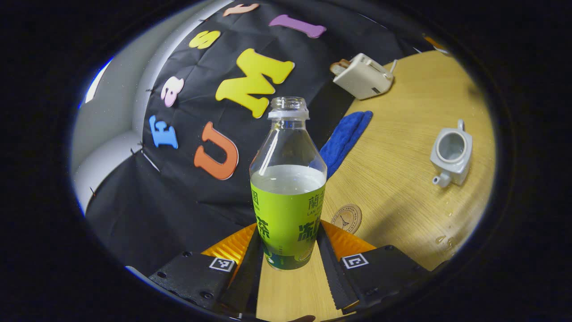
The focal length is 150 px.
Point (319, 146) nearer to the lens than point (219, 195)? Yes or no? yes
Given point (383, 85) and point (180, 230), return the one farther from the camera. point (180, 230)
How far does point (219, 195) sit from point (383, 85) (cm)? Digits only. 92.6
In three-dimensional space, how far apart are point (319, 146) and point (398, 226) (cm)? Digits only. 49.4
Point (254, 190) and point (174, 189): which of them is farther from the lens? point (174, 189)
